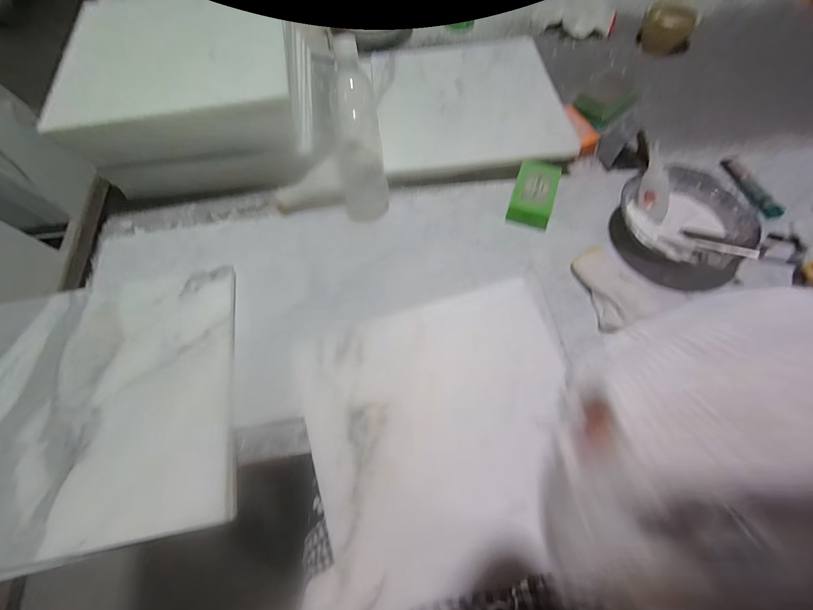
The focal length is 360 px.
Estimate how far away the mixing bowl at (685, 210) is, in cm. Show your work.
Endpoints: (609, 228), (762, 228)
Actual size ≈ 20.4 cm
Size in pixels = 762 - 609 = 153 px
Distance from the camera = focal length * actual size / size in pixels = 360 * 20.4 / 153 = 48.0 cm
